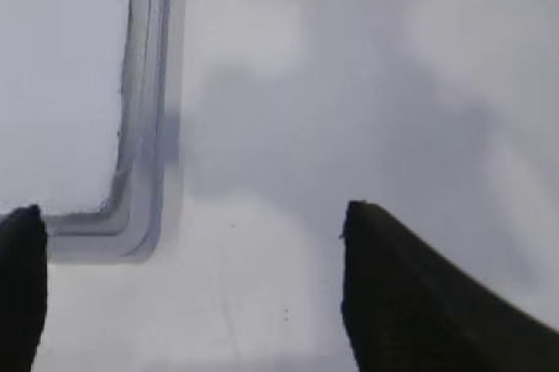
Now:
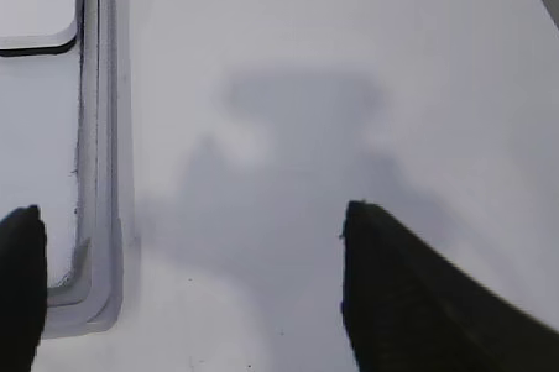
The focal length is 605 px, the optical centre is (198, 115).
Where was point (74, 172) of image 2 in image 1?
[119, 91]
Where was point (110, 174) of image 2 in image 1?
[157, 96]
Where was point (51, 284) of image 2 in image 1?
[87, 210]
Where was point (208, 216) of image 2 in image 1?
[259, 154]
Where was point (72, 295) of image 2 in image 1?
[110, 226]
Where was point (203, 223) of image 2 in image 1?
[253, 160]
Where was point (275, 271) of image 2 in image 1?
[325, 222]
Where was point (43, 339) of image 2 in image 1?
[77, 264]
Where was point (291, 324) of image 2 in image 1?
[336, 280]
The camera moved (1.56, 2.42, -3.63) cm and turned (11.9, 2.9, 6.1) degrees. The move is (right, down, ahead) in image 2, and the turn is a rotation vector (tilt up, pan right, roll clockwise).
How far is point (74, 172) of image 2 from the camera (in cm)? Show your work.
In image 1: (119, 91)
Lens distortion: small
Corrected for the turn = (119, 91) rotated by (-11.9, -2.9, -6.1) degrees = (91, 228)
Disparity in y = 228 - 172 = 56 px
Pixels from centre = 228 - 115 = 113 px
Depth = (focal length * move down - pixels from centre * move ahead) / disparity = (605 * 2.42 - 113 * (-3.63)) / 56 = (1464.1 - (-410.19)) / 56 = 1874.29 / 56 = 33.5 cm
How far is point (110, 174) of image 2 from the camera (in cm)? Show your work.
In image 1: (157, 96)
Lens distortion: small
Corrected for the turn = (157, 96) rotated by (-11.9, -2.9, -6.1) degrees = (130, 229)
Disparity in y = 229 - 174 = 55 px
Pixels from centre = 229 - 115 = 114 px
Depth = (focal length * move down - pixels from centre * move ahead) / disparity = (605 * 2.42 - 114 * (-3.63)) / 55 = (1464.1 - (-413.82)) / 55 = 1877.92 / 55 = 34.1 cm
